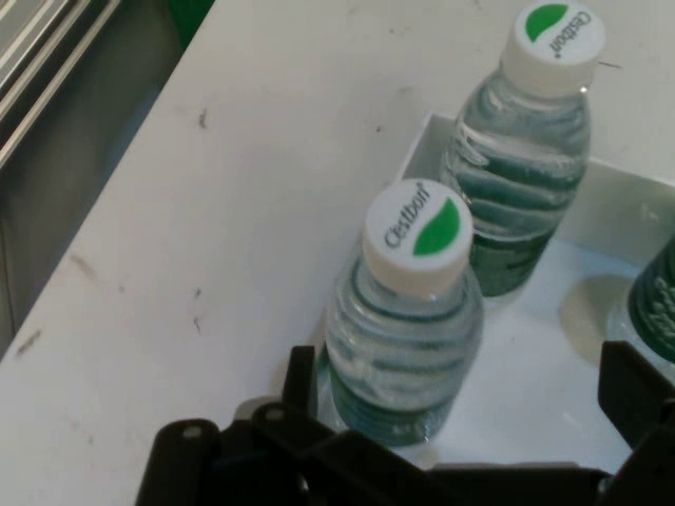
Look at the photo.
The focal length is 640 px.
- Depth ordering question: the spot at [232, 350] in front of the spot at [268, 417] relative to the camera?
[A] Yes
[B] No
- B
